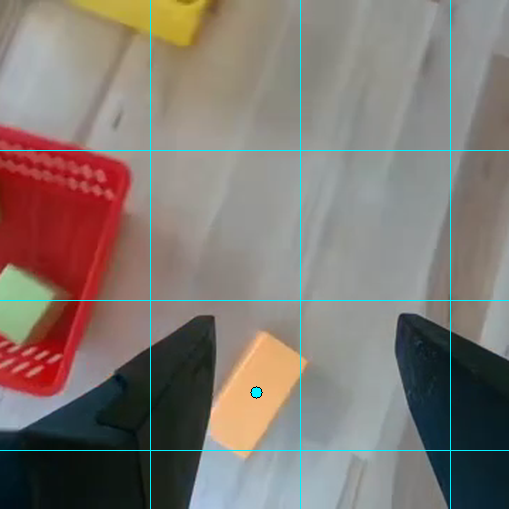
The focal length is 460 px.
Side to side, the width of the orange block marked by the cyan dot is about three centimetres.
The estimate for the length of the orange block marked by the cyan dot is six centimetres.
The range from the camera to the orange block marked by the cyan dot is twenty-four centimetres.
